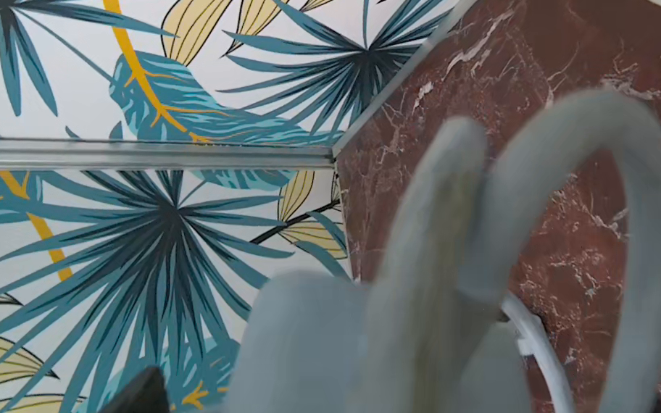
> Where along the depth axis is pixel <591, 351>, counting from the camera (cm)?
40.8 centimeters
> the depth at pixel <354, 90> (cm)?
74.0 centimeters
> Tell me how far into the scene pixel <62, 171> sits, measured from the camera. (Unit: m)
0.789 meters
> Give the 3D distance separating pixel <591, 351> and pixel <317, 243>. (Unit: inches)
22.0 inches
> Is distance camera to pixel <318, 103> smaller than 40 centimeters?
no
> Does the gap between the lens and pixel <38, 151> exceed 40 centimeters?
yes
